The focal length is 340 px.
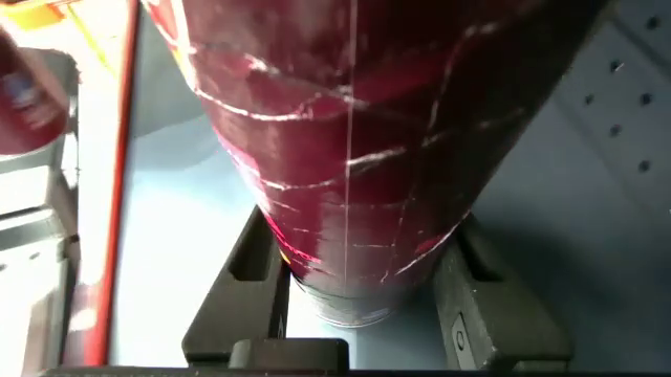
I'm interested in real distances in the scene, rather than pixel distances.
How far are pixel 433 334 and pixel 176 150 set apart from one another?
19.7 centimetres

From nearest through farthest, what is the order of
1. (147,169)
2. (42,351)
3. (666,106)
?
(666,106) < (147,169) < (42,351)

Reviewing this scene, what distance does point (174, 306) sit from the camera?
184 millimetres

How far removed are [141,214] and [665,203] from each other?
29.6 cm

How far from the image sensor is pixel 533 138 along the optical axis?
0.22m

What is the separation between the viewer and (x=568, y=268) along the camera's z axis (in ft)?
0.59

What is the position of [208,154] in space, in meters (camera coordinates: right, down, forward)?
(-0.085, -0.023, 0.231)

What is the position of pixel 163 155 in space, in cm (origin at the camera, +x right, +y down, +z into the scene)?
(-11.6, -2.3, 23.3)

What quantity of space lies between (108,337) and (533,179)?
25.6cm

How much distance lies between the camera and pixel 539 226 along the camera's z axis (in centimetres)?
19.0

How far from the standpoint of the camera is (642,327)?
0.16 meters

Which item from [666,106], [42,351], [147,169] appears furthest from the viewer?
[42,351]

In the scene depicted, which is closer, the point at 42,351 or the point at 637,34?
the point at 637,34

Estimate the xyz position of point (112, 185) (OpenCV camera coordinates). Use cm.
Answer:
(-14.5, -0.2, 22.4)

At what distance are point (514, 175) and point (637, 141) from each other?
6.3 cm

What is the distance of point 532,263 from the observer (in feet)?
0.59

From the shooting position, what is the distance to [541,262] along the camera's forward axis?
0.595ft

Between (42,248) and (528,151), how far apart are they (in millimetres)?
463

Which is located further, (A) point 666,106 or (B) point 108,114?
(B) point 108,114

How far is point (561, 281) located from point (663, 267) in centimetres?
5.1

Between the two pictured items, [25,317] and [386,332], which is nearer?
[386,332]

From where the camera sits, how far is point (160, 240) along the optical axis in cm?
20.3

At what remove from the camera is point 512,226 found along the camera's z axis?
19.2 cm
